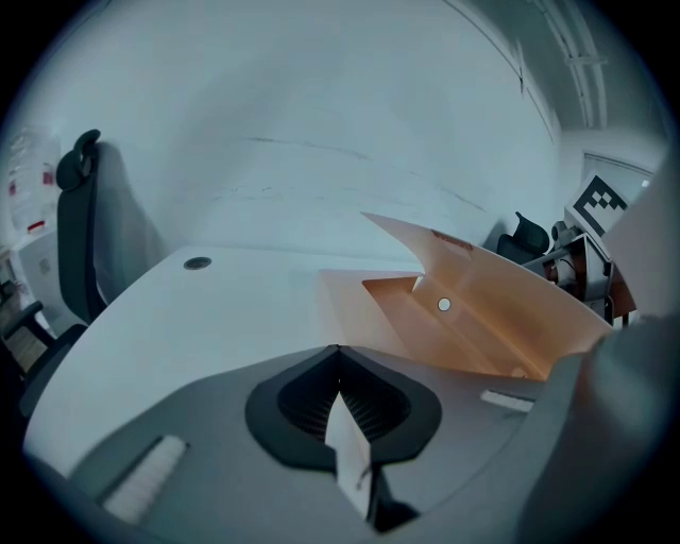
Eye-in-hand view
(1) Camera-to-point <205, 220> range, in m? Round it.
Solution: 0.38 m
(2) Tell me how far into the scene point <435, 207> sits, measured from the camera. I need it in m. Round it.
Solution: 0.54 m
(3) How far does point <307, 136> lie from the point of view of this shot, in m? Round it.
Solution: 0.36 m
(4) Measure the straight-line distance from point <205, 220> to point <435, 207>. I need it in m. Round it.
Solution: 0.78 m
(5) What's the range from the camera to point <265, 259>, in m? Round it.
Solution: 0.40 m
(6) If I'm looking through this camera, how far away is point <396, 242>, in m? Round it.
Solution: 0.56 m
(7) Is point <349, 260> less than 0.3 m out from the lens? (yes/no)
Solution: no
